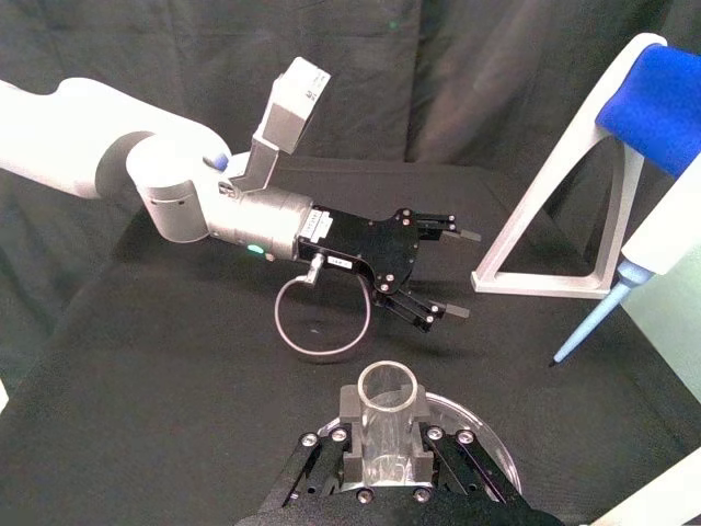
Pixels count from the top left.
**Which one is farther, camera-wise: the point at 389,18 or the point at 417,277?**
the point at 389,18

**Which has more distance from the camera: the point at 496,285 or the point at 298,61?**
the point at 496,285

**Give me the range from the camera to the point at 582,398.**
about 15.7in

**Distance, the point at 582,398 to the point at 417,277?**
about 8.3in

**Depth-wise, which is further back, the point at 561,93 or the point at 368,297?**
the point at 561,93

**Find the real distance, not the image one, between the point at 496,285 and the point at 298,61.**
about 13.9in

